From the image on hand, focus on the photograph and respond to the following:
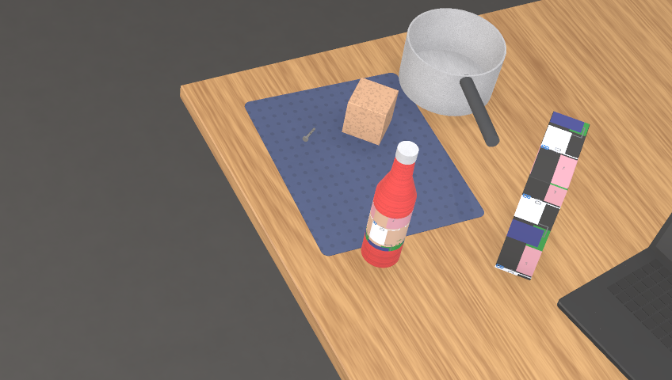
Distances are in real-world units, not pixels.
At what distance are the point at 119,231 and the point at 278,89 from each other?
101.0cm

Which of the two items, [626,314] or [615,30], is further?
[615,30]

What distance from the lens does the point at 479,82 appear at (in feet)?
7.004

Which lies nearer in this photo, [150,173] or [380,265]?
[380,265]

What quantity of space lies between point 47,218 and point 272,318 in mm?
591

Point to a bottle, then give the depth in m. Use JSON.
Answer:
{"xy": [391, 210], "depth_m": 1.844}

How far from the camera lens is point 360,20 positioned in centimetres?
368.2

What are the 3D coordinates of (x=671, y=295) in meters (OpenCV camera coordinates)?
(0.513, 0.162, 1.971)

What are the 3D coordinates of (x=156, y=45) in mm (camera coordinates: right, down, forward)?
(-486, -391, 3492)

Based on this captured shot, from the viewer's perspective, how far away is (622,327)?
1918 mm

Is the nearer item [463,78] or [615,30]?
[463,78]

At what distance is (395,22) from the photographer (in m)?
3.697

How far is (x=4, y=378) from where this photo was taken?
2742mm

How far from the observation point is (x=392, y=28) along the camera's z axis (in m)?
3.677

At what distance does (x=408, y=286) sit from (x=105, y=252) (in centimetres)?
125.4

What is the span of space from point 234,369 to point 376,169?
3.023 ft

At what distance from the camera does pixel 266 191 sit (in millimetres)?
2012

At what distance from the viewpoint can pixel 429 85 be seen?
214.3 centimetres
